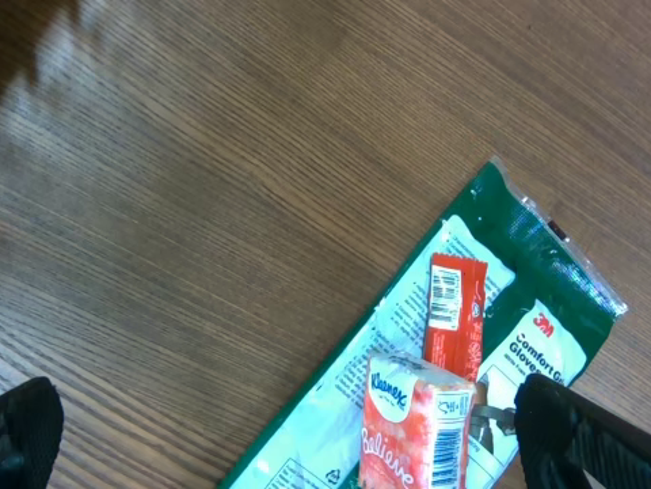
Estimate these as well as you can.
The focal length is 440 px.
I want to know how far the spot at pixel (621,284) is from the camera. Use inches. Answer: Close to 11.8 in.
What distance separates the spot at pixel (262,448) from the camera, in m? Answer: Depth: 0.223 m.
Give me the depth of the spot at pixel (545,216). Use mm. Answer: Estimated at 283 mm.
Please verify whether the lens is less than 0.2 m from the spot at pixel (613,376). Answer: no
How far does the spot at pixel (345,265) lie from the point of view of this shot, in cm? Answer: Approximately 24.6 cm.
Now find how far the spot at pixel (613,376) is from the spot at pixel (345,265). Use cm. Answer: It's about 20.0 cm.
